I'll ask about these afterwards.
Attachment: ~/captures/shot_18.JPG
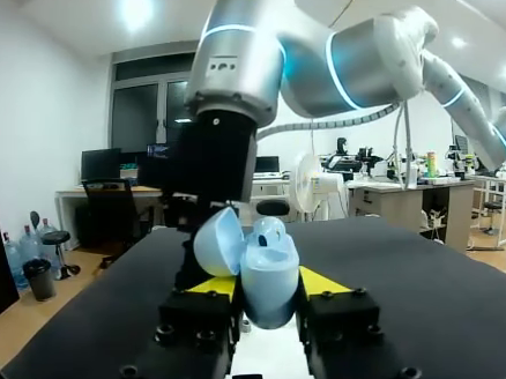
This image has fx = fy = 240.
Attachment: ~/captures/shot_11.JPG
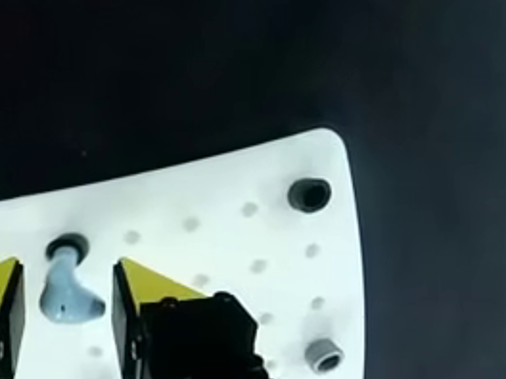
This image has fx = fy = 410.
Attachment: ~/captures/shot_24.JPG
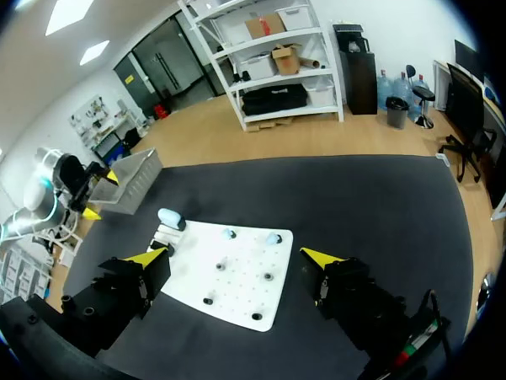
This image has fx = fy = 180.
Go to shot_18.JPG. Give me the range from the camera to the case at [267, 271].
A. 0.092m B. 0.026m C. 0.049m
A
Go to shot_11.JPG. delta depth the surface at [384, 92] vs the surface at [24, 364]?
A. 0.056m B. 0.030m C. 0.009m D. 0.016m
B
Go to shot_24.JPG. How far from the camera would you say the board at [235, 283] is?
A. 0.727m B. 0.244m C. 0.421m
B
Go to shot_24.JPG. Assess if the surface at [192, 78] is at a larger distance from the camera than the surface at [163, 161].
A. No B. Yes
B
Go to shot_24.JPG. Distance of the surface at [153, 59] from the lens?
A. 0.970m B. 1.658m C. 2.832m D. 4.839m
C
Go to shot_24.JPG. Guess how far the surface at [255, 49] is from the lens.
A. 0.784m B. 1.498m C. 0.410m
B
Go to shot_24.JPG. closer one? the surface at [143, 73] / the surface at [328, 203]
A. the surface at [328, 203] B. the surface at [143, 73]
A
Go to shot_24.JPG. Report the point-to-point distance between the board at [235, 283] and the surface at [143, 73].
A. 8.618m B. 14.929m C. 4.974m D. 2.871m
C
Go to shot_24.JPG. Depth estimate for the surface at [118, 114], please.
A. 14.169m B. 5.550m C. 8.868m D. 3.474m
D
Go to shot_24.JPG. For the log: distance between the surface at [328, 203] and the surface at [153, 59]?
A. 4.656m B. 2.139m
A
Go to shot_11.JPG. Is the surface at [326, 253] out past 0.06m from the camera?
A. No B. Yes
B
